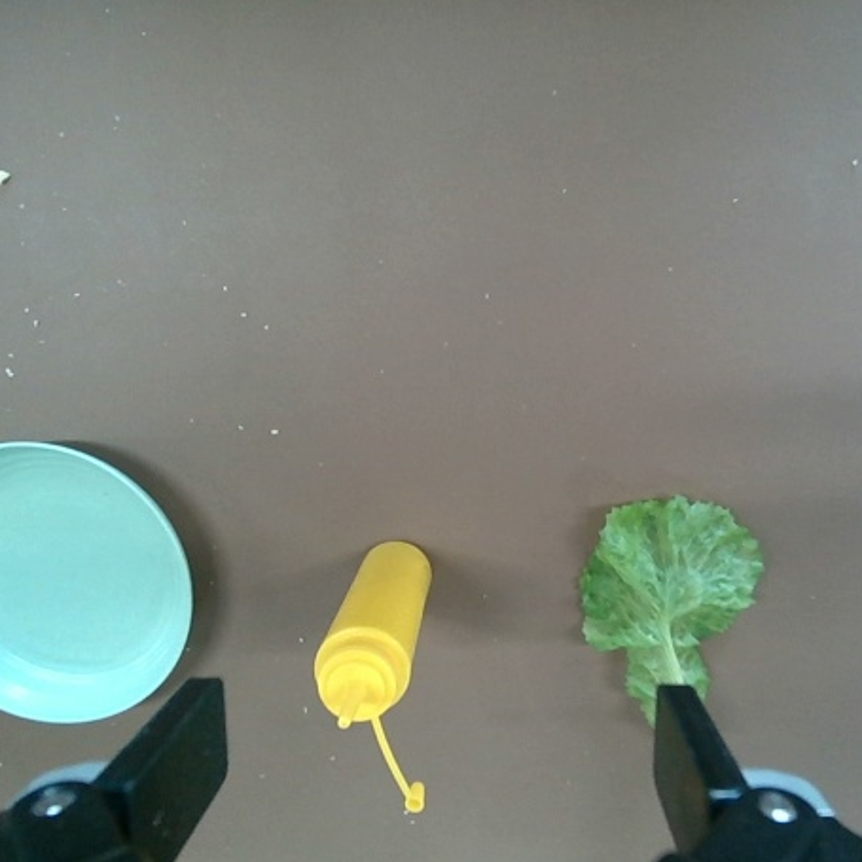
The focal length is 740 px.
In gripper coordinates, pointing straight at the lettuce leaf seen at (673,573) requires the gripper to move down.
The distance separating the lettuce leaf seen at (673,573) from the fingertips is 32.8 cm.
